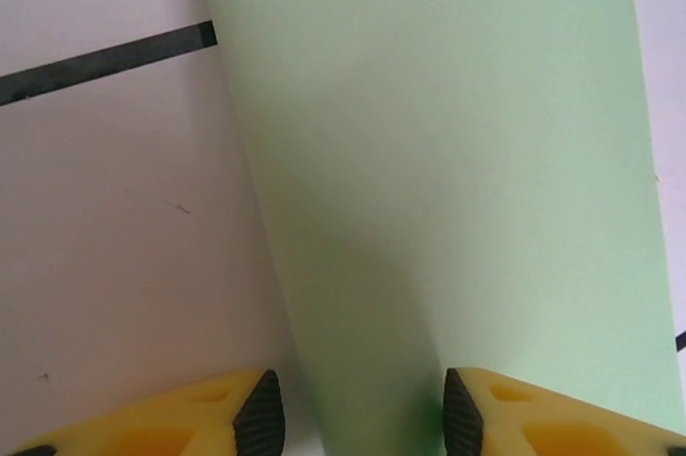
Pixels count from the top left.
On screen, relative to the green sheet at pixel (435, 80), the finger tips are lower.
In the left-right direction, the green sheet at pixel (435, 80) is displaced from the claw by 0.014m right.
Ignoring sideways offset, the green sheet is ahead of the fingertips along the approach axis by 0.029m.
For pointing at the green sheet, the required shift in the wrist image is up.
